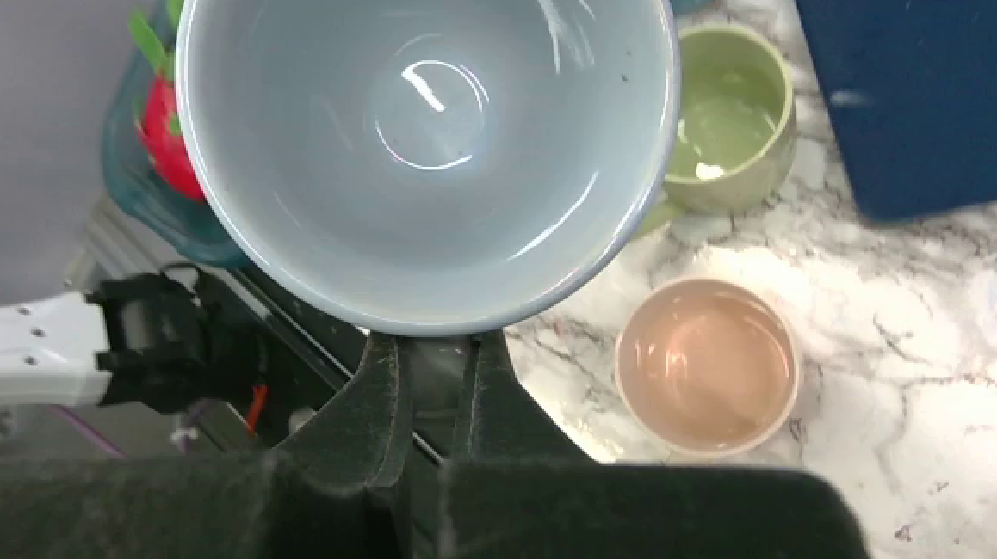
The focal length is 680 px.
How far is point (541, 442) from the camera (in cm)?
8.2
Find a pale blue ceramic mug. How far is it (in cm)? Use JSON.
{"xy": [427, 81], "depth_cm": 14.6}
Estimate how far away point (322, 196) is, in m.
0.132
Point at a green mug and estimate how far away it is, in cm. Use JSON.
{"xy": [737, 124], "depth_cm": 42.2}
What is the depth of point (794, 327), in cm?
39.1
